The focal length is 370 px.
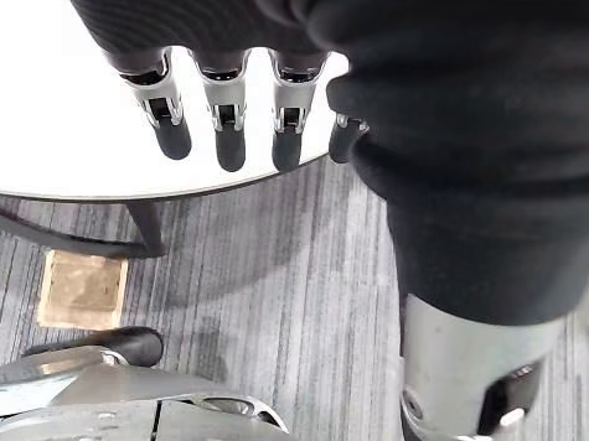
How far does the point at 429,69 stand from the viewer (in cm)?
5.4

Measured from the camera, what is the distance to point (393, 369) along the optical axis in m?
0.639

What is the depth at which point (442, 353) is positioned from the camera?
0.304 ft

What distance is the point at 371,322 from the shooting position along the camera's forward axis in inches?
25.32

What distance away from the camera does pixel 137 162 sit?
0.727ft

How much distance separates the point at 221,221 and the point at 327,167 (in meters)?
0.211

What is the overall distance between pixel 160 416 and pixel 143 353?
0.396 meters

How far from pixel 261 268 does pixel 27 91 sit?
17.18 inches

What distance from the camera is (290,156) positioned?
0.196m

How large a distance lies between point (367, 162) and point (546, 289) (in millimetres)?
41

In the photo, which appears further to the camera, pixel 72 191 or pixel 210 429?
pixel 72 191

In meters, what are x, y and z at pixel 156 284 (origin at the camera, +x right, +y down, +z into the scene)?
(-0.209, 0.097, 0.551)

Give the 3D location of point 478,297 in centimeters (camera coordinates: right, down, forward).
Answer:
(3.7, 1.6, 7.7)

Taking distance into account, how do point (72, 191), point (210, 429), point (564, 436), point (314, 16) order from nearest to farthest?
1. point (314, 16)
2. point (210, 429)
3. point (72, 191)
4. point (564, 436)

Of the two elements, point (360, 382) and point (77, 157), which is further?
point (360, 382)

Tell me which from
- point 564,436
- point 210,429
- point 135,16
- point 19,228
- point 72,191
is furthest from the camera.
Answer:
point 564,436

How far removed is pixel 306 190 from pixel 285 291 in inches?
7.00

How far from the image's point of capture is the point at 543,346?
0.301 ft

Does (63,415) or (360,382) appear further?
(360,382)

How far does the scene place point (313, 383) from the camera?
592 mm

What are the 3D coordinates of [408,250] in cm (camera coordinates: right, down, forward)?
(2.3, 0.6, 7.6)

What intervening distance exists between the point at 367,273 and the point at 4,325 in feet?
1.829

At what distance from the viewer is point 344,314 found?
24.85 inches
